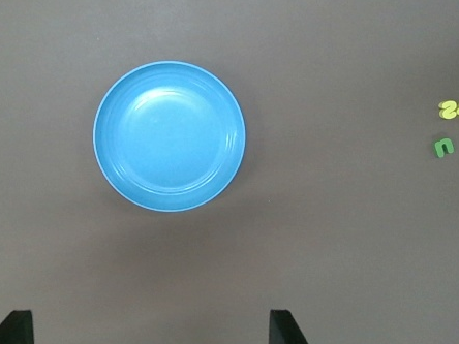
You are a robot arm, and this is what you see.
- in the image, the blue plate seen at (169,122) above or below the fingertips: above
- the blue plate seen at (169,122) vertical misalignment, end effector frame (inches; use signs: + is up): 4
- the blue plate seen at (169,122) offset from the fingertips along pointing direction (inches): 15
